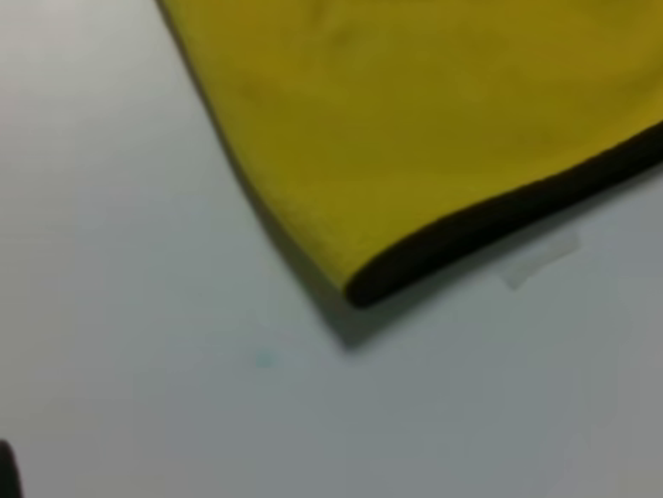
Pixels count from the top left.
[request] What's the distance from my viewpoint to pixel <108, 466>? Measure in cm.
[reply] 27.8 cm
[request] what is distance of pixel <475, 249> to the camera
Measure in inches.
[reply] 12.9 in
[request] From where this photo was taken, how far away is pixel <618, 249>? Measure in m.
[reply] 0.349 m
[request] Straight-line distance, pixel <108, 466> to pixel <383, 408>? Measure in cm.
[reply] 9.6 cm
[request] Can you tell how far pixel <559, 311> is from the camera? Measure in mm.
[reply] 336 mm
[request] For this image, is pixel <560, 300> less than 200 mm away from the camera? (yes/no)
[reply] No
